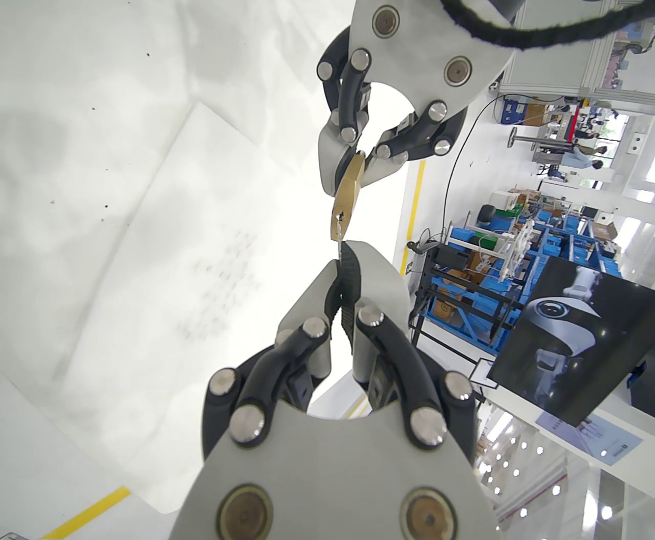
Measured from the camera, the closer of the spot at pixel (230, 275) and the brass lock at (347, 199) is the brass lock at (347, 199).
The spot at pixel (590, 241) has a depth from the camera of 394 cm.
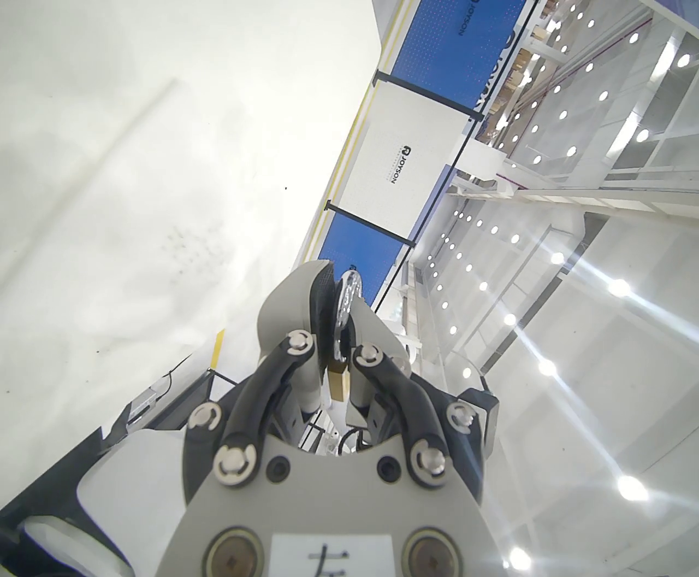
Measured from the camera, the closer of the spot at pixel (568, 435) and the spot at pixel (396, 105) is the spot at pixel (396, 105).
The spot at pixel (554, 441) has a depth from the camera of 610 cm.
